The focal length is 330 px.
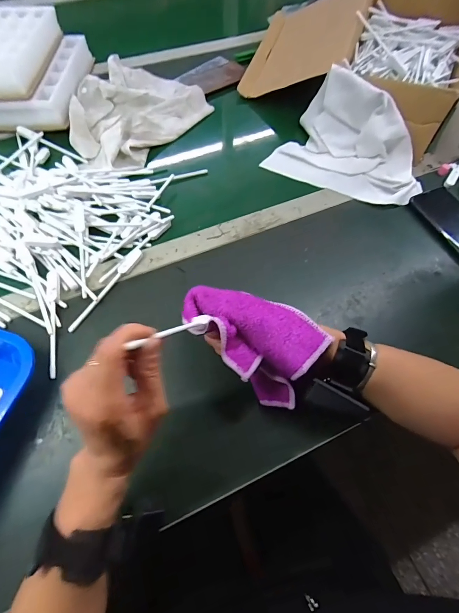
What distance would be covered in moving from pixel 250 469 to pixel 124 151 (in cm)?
53.5

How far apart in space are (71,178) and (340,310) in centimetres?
45.4

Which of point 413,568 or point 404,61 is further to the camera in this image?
point 413,568

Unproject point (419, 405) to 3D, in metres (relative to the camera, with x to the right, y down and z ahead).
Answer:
(0.203, 0.105, 0.350)

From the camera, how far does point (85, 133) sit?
577 millimetres

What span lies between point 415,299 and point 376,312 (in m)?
0.075

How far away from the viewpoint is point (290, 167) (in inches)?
22.53

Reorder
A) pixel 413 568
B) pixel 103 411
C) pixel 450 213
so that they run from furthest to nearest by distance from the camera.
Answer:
pixel 413 568
pixel 450 213
pixel 103 411

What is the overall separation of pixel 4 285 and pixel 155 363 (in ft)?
1.066

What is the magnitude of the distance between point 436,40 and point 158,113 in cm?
53.9

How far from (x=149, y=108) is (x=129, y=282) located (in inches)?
14.99

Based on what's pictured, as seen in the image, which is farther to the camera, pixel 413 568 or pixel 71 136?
pixel 413 568

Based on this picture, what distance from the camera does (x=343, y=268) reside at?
472mm

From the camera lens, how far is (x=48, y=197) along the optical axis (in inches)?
19.29

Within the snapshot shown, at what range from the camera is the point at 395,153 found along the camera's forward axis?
1.814ft

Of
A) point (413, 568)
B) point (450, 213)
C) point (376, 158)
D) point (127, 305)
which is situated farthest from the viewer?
point (413, 568)

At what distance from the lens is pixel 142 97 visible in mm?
621

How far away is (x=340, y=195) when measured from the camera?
1.797 ft

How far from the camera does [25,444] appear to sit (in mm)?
362

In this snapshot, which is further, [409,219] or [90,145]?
[90,145]

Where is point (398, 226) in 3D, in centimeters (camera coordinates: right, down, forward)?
(26.1, -12.3, 50.6)

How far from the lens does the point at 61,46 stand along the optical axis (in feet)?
2.134

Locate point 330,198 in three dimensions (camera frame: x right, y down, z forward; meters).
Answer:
(0.167, -0.177, 0.539)
